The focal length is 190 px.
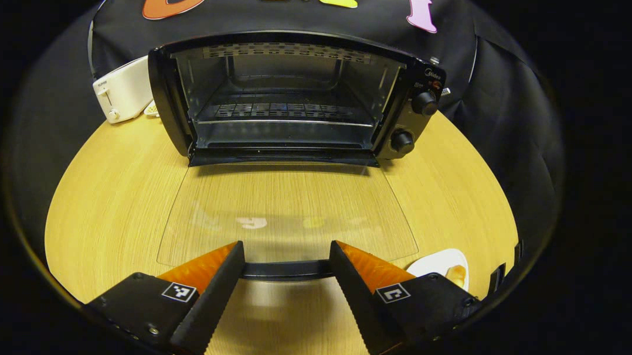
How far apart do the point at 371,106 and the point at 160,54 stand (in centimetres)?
25.3

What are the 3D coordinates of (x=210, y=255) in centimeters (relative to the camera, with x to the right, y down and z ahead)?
(-7.5, 6.6, 11.0)

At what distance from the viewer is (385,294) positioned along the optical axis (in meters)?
0.070

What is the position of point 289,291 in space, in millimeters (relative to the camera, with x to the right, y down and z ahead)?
(-21, 123, 146)

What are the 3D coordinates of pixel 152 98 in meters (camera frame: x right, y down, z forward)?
(-0.421, -0.240, 0.306)

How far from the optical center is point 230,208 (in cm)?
19.2

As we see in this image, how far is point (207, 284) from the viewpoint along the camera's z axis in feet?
0.249

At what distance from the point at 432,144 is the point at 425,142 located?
2.4 centimetres

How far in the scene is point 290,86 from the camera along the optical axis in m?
0.315

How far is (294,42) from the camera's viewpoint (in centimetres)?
12.1

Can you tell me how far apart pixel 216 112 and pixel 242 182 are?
12.5 cm

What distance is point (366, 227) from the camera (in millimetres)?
203

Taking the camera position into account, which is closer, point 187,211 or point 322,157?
point 187,211

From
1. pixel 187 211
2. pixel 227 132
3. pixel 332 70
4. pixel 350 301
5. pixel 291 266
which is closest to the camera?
pixel 350 301

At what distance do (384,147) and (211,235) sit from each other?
0.239 metres

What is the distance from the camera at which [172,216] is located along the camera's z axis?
0.168 meters

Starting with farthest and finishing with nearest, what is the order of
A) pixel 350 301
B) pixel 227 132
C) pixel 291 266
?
1. pixel 227 132
2. pixel 291 266
3. pixel 350 301

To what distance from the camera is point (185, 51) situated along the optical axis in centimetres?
10.0

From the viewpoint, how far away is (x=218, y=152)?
8.19 inches

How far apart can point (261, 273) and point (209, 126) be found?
0.658 ft

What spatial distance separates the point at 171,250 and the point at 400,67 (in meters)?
0.333

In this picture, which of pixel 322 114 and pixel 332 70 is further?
pixel 332 70

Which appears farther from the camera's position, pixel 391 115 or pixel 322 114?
pixel 322 114
